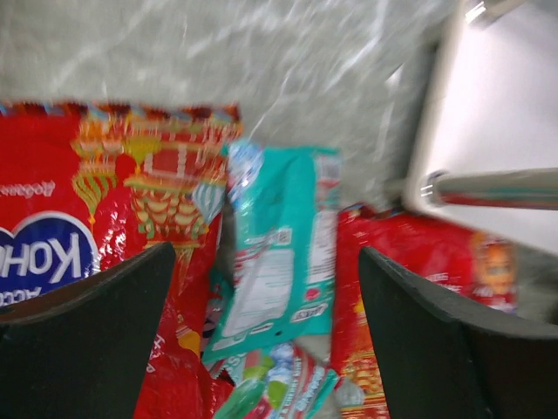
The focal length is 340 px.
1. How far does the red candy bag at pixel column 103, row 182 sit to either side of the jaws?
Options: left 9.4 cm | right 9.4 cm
left 9.4 cm
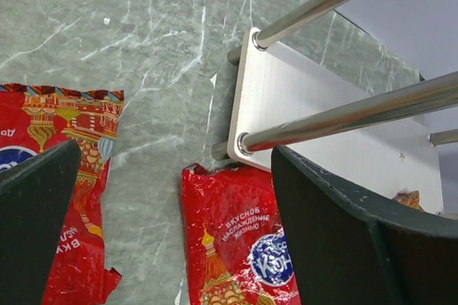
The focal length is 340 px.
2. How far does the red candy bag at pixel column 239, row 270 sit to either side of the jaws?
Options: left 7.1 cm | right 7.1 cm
right 7.1 cm
